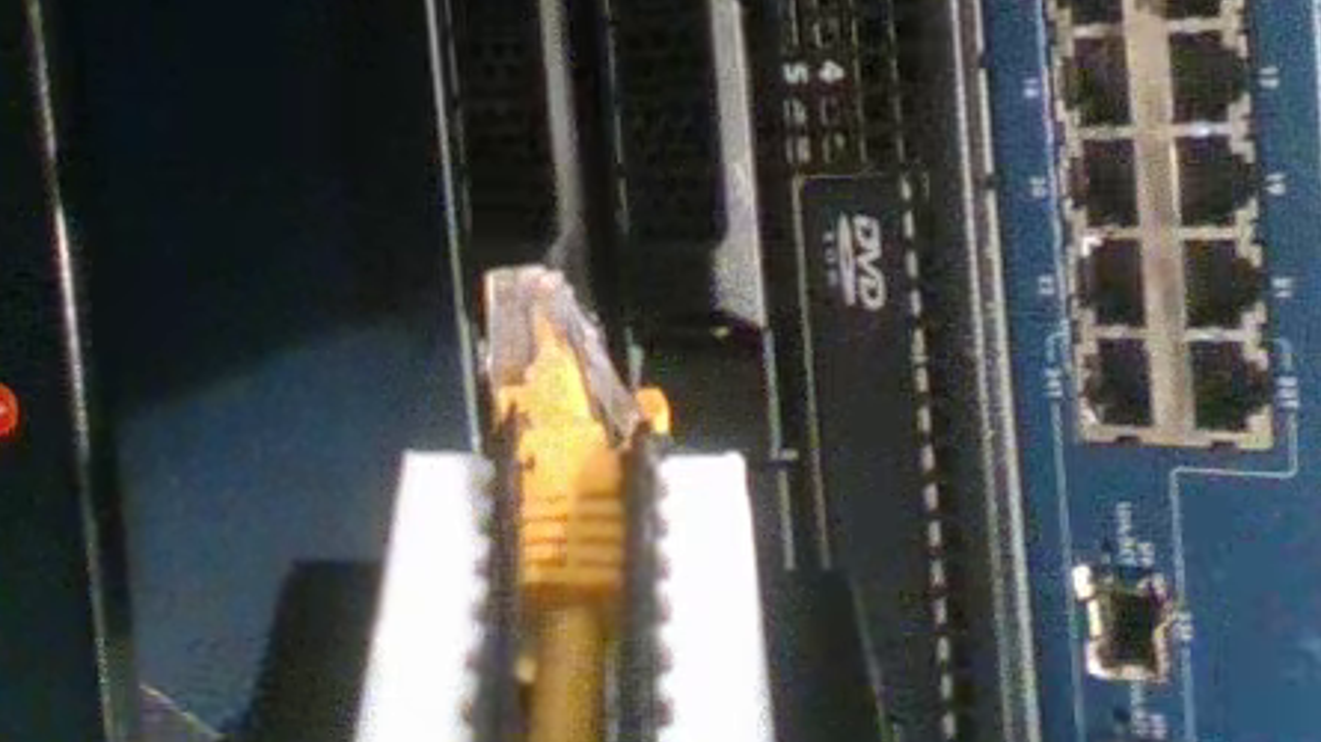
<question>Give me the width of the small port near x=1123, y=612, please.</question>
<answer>1.2 cm.</answer>
